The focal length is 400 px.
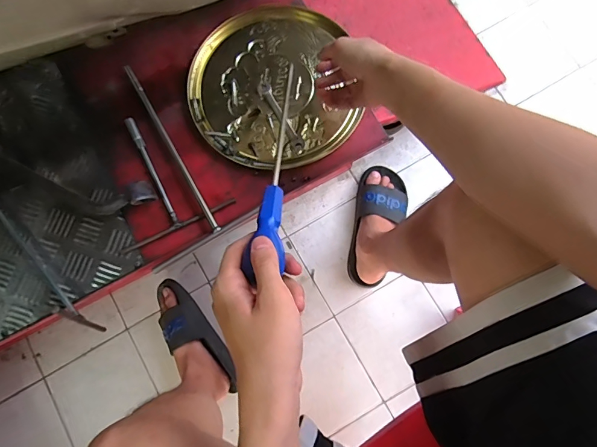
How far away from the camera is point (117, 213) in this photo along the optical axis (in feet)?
1.863

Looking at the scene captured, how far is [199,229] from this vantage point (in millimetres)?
565

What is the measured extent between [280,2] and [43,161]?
436 mm

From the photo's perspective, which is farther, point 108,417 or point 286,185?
point 108,417

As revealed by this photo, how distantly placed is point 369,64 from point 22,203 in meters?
0.528

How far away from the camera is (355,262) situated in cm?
84.8

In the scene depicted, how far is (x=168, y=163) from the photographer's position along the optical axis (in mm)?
591

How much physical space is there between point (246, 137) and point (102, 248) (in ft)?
0.851

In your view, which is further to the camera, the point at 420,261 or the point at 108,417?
the point at 108,417

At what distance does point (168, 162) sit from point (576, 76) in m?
0.961

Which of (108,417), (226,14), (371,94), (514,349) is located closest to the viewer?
(514,349)

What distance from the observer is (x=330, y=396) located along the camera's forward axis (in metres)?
0.841

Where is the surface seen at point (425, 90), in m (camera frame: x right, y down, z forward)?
(0.118, -0.124, 0.372)

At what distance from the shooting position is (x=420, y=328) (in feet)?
2.740

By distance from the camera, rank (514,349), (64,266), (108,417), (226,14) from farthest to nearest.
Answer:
(108,417) > (226,14) > (64,266) > (514,349)

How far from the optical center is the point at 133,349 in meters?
0.865

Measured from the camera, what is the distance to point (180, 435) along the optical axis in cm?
34.6

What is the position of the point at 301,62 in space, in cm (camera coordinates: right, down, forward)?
(0.4, -24.6, 61.3)

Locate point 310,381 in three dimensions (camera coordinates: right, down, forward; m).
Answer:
(0.025, 0.339, 0.857)

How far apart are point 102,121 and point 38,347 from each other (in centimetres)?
57.1

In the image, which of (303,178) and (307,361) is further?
(307,361)

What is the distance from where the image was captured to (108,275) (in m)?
0.561

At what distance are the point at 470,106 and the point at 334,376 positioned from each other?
2.178 feet
